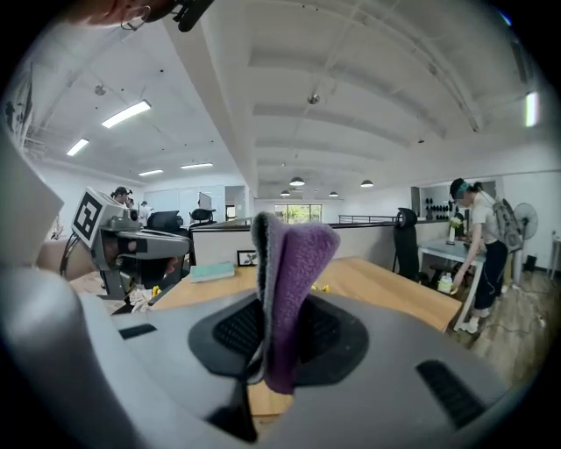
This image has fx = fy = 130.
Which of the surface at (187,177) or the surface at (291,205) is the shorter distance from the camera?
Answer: the surface at (187,177)
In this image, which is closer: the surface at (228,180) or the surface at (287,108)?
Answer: the surface at (287,108)
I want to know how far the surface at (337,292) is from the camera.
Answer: 0.5 meters
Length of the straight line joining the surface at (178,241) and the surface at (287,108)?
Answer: 3.8 meters
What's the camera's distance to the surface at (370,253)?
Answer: 1.0 meters
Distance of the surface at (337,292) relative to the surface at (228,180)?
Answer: 5.4 meters
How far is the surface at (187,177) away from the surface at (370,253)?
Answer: 6.6 meters
